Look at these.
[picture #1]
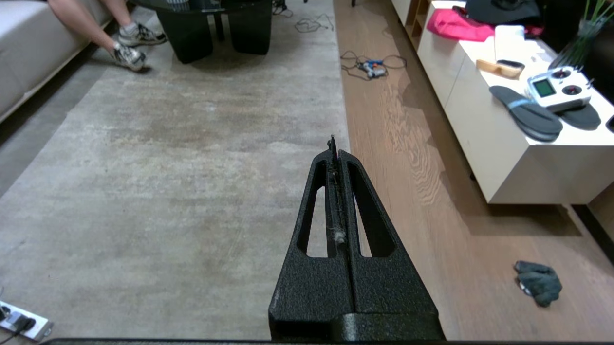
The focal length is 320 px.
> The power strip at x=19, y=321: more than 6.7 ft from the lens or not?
no
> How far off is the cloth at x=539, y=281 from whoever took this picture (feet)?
It's 3.3 ft away.
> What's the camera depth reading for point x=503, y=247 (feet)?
Close to 3.7 ft.
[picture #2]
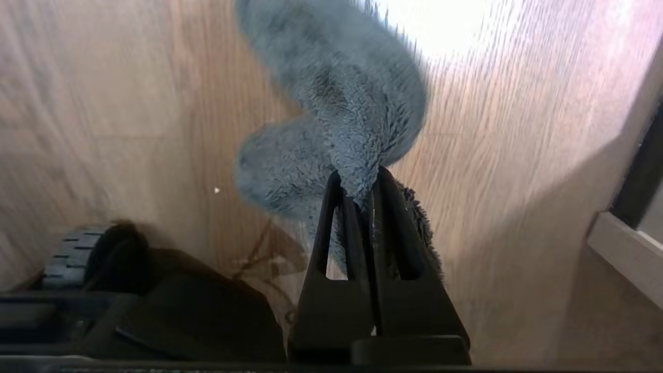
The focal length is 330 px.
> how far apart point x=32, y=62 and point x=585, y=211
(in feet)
Just about 2.7 ft.
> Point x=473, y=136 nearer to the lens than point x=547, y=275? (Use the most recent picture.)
yes
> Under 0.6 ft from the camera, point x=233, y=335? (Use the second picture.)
no
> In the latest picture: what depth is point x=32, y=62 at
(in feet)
Around 1.4 ft.
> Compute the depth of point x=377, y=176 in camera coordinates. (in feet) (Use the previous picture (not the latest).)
Estimated at 4.4 ft.
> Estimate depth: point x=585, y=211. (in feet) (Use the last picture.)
Looks like 1.7 ft.
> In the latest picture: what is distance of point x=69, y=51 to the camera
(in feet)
Point x=69, y=51 sits about 1.3 ft away.
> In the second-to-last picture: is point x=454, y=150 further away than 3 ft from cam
yes
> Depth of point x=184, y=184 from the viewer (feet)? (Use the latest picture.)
That's 1.6 ft.
